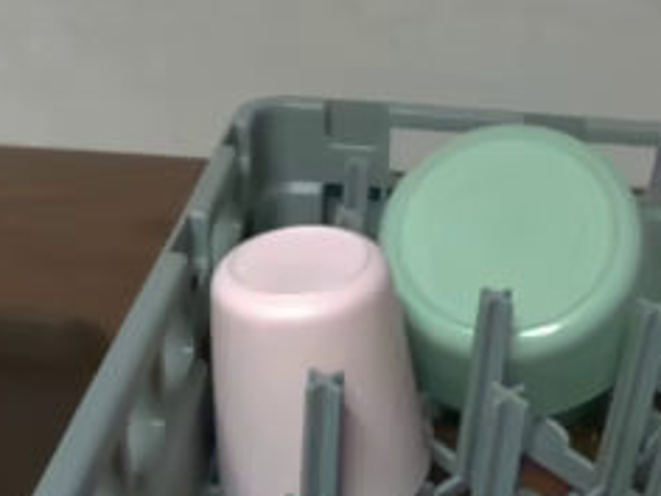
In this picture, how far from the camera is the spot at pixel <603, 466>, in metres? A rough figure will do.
Its depth is about 0.32 metres.
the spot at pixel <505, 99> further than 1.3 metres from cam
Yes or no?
no
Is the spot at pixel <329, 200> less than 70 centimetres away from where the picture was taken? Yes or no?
yes
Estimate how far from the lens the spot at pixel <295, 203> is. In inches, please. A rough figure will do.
It's roughly 18 inches from the lens.
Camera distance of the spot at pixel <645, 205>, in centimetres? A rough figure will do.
It's about 44 centimetres away.
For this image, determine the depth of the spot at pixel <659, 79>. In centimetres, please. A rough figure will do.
Somewhere near 58 centimetres.
